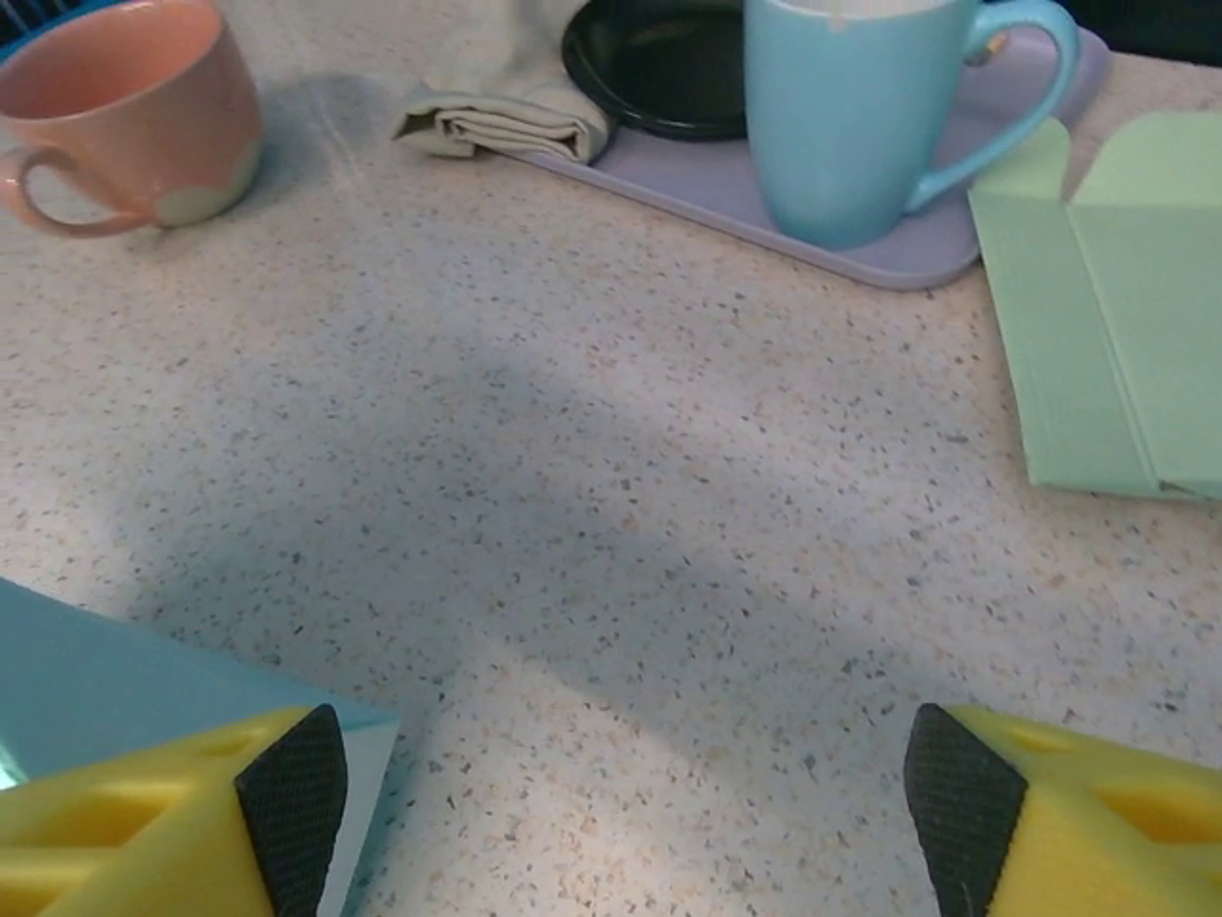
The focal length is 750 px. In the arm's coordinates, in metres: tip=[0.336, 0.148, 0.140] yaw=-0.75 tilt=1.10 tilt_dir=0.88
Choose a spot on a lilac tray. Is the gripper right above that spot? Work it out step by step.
Lilac tray: pixel (701, 182)
Spot straight below the gripper: (676, 889)
Gap right in the picture ≈ 0.027 m
Gap up in the picture ≈ 0.301 m
Picture right, in the arm's axes = (cos(yaw), sin(yaw)) = (cos(-0.75), sin(-0.75)) = (0.732, -0.682)
Picture up, in the arm's axes = (-sin(yaw), cos(yaw)) = (0.682, 0.732)
Move = gap right × picture right + gap up × picture up = 0.027 × (0.732, -0.682) + 0.301 × (0.682, 0.732) = (0.225, 0.202) m
Goal = tip + move = (0.336, 0.148) + (0.225, 0.202) = (0.561, 0.350) m
Distance to move = √(0.225² + 0.202²) = 0.302 m
Lined up (within 0.02 m)? 0.302 ≥ 0.02, so no
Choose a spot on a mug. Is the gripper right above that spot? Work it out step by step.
Mug: pixel (850, 77)
Spot straight below the gripper: (676, 889)
Gap right in the picture ≈ 0.075 m
Gap up in the picture ≈ 0.232 m
Picture right, in the arm's axes = (cos(yaw), sin(yaw)) = (cos(-0.75), sin(-0.75)) = (0.732, -0.682)
Picture up, in the arm's axes = (-sin(yaw), cos(yaw)) = (0.682, 0.732)
Move = gap right × picture right + gap up × picture up = 0.075 × (0.732, -0.682) + 0.232 × (0.682, 0.732) = (0.213, 0.119) m
Goal = tip + move = (0.336, 0.148) + (0.213, 0.119) = (0.549, 0.267) m
Distance to move = √(0.213² + 0.119²) = 0.244 m
Lined up (within 0.02 m)? 0.244 ≥ 0.02, so no
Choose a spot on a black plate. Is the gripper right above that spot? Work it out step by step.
Black plate: pixel (655, 62)
Spot straight below the gripper: (676, 889)
Gap right in the picture ≈ 0.009 m (measured parallel to the ground, though from here the point appears left of the landing spot)
Gap up in the picture ≈ 0.390 m
Picture right, in the arm's axes = (cos(yaw), sin(yaw)) = (cos(-0.75), sin(-0.75)) = (0.732, -0.682)
Picture up, in the arm's axes = (-sin(yaw), cos(yaw)) = (0.682, 0.732)
Move = gap right × picture right + gap up × picture up = 0.009 × (0.732, -0.682) + 0.390 × (0.682, 0.732) = (0.273, 0.279) m
Goal = tip + move = (0.336, 0.148) + (0.273, 0.279) = (0.609, 0.427) m
Distance to move = √(0.273² + 0.279²) = 0.390 m
Lined up (within 0.02 m)? 0.390 ≥ 0.02, so no
